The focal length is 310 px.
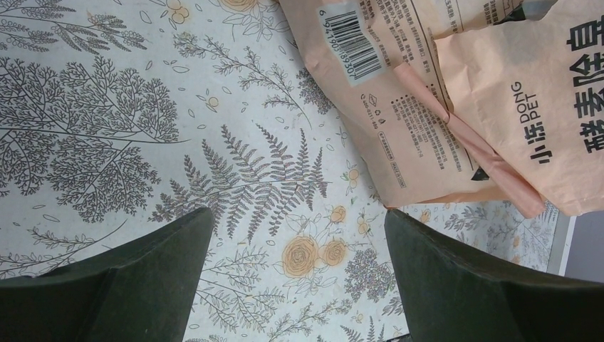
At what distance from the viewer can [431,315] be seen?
0.316 ft

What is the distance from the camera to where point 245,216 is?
25.9cm

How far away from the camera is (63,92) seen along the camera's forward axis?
0.188 meters

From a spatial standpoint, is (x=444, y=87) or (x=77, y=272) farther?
(x=444, y=87)

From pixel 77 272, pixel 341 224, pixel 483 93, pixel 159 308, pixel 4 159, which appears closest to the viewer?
pixel 77 272

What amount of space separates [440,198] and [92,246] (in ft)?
0.953

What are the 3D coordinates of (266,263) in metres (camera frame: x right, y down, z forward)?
(-0.034, 0.080, 0.273)

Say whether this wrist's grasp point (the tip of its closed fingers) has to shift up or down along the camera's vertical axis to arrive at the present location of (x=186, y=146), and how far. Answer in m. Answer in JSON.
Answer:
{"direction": "up", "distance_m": 0.040}

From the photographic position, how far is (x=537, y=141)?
232 millimetres

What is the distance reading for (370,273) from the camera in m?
0.344

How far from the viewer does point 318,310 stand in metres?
0.309

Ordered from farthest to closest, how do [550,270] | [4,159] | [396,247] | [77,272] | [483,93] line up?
[550,270], [483,93], [4,159], [396,247], [77,272]

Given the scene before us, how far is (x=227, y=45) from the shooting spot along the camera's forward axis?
0.780 ft

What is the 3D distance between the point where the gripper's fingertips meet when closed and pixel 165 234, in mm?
64

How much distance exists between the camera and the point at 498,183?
0.251 meters

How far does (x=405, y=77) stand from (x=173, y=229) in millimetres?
207

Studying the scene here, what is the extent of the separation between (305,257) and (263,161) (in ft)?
0.338

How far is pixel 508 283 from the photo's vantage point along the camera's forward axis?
0.200ft

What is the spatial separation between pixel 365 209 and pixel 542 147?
0.537 ft

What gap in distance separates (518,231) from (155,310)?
1.979 feet

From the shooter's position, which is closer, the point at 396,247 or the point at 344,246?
the point at 396,247

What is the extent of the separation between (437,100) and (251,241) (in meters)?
0.196

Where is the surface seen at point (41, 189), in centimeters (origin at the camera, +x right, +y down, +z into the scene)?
(-16.2, 0.9, 18.7)

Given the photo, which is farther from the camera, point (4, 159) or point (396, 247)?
point (4, 159)

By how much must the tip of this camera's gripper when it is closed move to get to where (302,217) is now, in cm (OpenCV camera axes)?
(0.1, 2.2, 13.9)

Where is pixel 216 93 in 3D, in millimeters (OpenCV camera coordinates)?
(-68, -62, 237)

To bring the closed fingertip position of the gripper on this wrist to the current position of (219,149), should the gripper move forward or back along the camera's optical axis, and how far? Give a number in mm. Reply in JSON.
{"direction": "forward", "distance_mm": 93}
